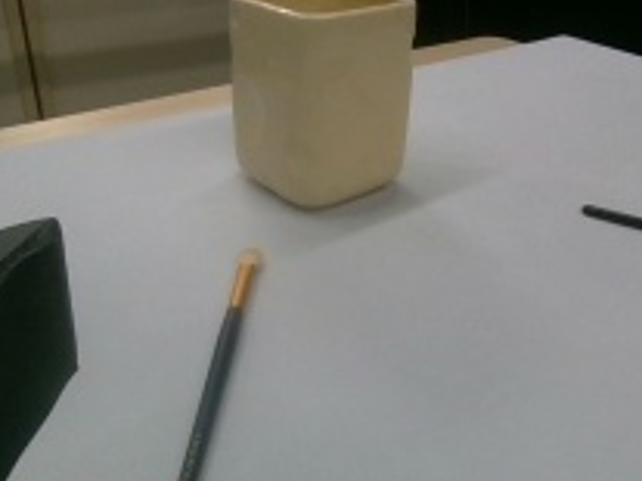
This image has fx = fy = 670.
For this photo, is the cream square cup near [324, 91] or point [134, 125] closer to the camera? Looks like the cream square cup near [324, 91].
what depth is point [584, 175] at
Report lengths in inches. It's 16.6 inches away.
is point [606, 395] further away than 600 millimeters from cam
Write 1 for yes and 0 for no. 0
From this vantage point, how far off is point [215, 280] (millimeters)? That's 318 millimeters.
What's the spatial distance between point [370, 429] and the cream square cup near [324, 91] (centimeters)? Straight line: 16.9 centimeters.
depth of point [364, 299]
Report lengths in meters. I'd say 0.307 meters.
